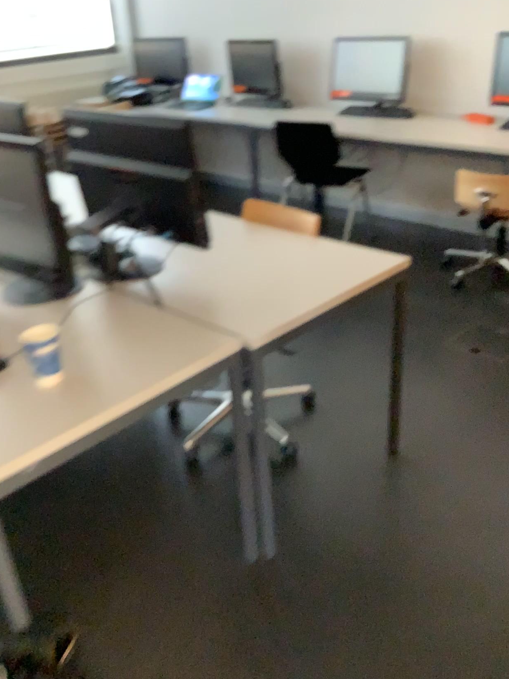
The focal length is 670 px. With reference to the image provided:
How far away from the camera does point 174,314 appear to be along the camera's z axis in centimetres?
179

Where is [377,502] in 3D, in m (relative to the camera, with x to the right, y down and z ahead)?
(0.40, 0.52, 2.16)

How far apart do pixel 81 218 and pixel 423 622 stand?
1385mm

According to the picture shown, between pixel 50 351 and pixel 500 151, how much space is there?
273 cm

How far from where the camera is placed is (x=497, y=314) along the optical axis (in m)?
3.30

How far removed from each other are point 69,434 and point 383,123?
3.30 meters

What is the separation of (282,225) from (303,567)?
1190mm

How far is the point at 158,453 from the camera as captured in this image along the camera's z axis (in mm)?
2443

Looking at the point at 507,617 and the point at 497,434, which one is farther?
the point at 497,434

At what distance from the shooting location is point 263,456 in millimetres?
1866

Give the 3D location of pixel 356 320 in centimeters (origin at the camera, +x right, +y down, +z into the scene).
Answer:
(51, -9, 336)

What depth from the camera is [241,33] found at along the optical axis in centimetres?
489

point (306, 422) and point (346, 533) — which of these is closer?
point (346, 533)

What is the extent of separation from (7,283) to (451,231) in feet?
10.3

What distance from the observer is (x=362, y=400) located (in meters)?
2.70

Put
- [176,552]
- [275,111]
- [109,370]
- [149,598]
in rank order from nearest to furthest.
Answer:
[109,370] < [149,598] < [176,552] < [275,111]

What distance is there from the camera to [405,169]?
4566 mm

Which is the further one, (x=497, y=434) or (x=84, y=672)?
(x=497, y=434)

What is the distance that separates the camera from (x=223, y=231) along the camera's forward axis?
95.3 inches

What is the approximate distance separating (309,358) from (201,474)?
0.87 meters

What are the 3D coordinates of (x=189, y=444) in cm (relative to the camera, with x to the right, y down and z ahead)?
(-24, 38, 242)

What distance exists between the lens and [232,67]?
480 centimetres

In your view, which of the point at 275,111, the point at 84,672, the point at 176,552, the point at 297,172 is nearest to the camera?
the point at 84,672
